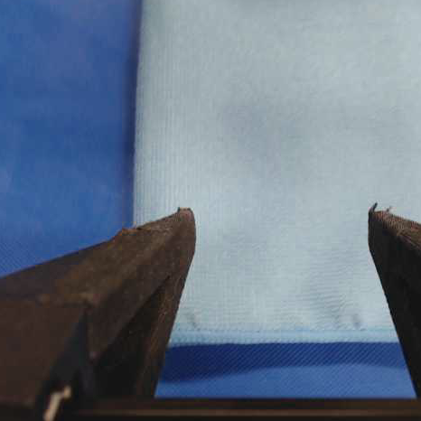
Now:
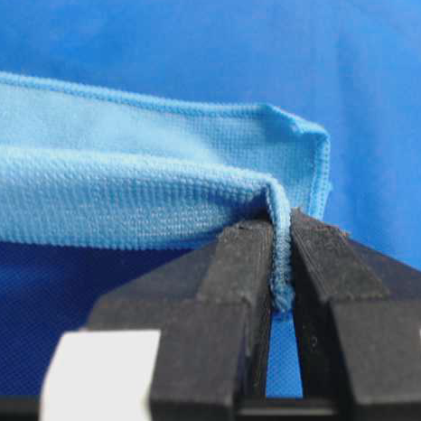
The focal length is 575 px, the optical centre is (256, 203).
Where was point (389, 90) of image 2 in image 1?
out of view
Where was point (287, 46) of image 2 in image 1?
out of view
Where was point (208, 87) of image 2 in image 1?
out of view
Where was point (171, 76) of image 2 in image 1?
out of view
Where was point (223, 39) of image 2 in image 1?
out of view
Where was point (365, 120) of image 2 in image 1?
out of view
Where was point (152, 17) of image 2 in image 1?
out of view
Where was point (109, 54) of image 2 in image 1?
out of view
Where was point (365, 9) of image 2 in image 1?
out of view
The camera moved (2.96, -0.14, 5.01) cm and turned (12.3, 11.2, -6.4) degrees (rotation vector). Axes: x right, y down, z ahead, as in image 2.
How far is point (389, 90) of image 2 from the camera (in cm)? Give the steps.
Same point in image 1: out of view, so can't triangulate
Depth by eye: about 26.9 cm
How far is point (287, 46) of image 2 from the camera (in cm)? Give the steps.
Same point in image 1: out of view, so can't triangulate
Depth by eye: about 27.3 cm
